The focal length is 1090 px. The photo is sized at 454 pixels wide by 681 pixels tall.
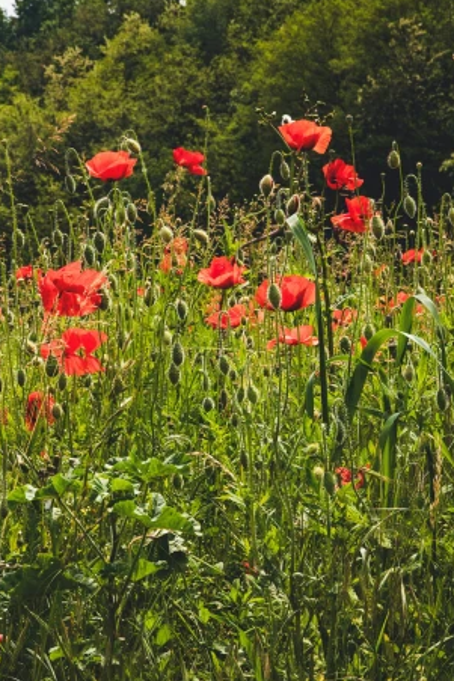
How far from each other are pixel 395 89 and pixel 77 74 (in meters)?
26.8

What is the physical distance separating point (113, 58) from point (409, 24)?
796 inches

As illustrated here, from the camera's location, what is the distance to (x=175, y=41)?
44422 millimetres

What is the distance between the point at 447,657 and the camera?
1500mm

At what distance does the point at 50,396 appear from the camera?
2.08 meters

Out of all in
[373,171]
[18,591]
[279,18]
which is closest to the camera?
[18,591]

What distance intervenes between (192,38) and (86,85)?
4874 millimetres

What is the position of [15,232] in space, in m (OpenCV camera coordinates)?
(-0.51, -0.26, 2.62)

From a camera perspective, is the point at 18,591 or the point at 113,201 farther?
the point at 113,201

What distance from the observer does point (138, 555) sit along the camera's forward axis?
50.5 inches

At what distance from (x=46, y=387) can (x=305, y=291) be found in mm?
516

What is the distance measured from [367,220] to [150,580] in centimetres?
161

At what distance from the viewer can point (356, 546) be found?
1539 mm

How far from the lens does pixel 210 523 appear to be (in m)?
1.85

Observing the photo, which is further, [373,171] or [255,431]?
[373,171]

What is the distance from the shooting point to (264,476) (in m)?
1.81

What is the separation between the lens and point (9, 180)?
249cm

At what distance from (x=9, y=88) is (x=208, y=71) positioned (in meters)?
20.2

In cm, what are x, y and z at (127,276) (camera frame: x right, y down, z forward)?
(-24, -15, 261)

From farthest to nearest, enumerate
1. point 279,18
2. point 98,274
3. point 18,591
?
1. point 279,18
2. point 98,274
3. point 18,591

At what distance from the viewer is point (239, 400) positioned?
1970 mm

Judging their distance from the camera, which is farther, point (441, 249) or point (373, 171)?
point (373, 171)

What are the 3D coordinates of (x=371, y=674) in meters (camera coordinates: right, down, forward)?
(0.19, 0.44, 1.43)
